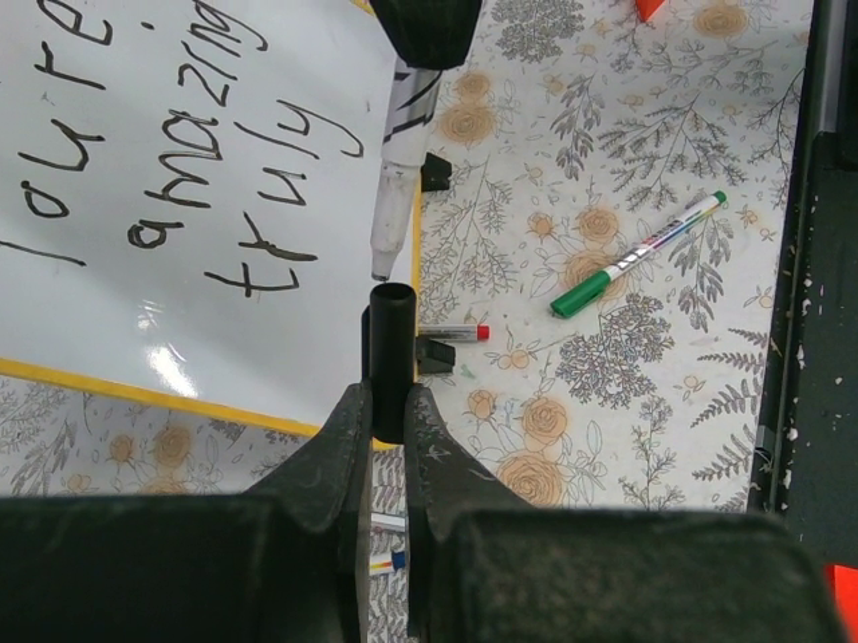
Prompt: depth from camera for the green marker
Response: 14.9 inches from the camera.

Prompt: Please estimate the real-world length of the black marker cap, taking its longest visible dimension.
Response: Estimated 1.5 inches.

Prompt: For a two-finger grasp, how wide is the black marker cap?
Response: 0.4 inches, roughly.

Prompt: Estimate how far from the lens the black marker cap is.
Response: 5.4 inches.

